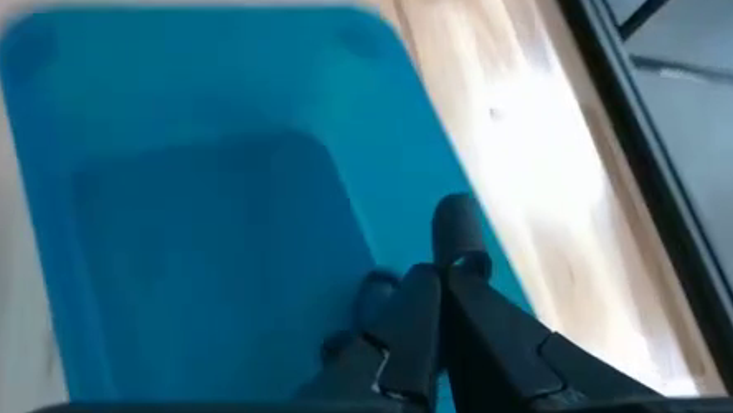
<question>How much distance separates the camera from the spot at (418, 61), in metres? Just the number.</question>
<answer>0.301</answer>
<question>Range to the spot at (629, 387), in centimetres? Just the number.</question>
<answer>6.1</answer>
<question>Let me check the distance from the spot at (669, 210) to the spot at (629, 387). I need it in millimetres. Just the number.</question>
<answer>287</answer>
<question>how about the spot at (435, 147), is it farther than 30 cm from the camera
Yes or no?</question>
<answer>no</answer>
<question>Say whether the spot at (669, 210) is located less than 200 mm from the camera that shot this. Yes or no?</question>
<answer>no</answer>
